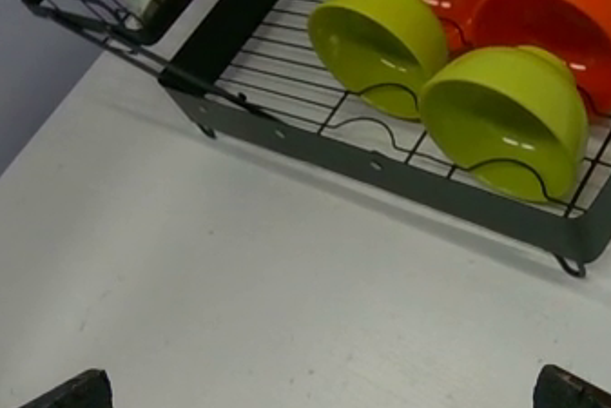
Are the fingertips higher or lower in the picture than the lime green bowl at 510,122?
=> lower
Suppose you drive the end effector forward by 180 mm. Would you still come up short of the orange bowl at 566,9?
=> yes
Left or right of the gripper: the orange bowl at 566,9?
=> right
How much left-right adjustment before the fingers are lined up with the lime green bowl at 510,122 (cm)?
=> 11.8 to the right
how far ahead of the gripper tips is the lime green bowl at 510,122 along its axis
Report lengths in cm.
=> 29.2
